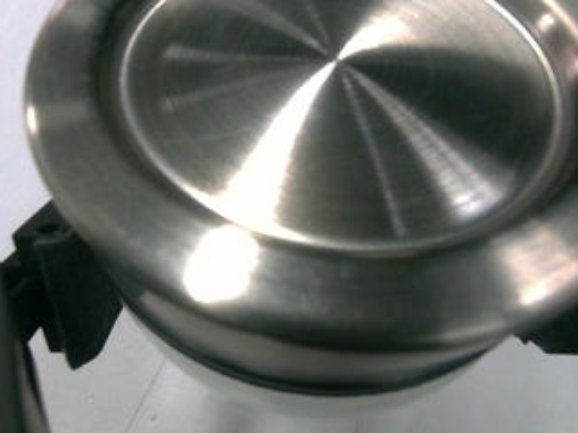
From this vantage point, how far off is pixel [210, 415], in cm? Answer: 17.0
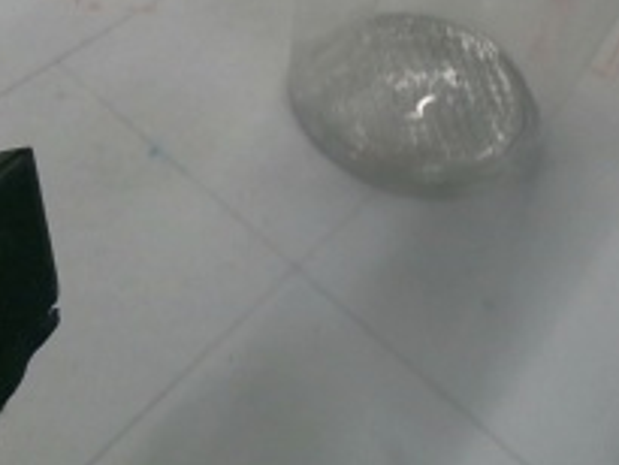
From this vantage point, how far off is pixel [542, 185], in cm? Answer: 17.8
